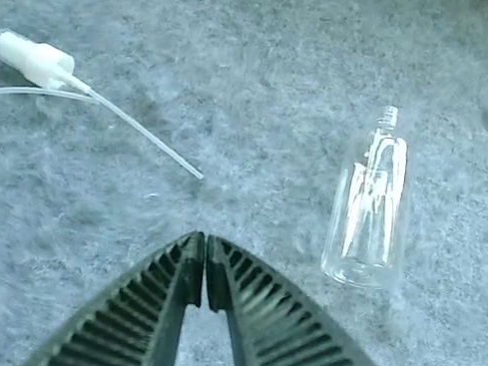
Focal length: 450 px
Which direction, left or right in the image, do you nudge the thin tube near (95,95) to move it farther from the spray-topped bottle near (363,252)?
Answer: left
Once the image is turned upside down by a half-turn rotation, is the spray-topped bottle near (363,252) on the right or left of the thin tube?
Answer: left
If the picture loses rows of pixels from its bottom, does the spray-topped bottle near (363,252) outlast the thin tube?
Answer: no
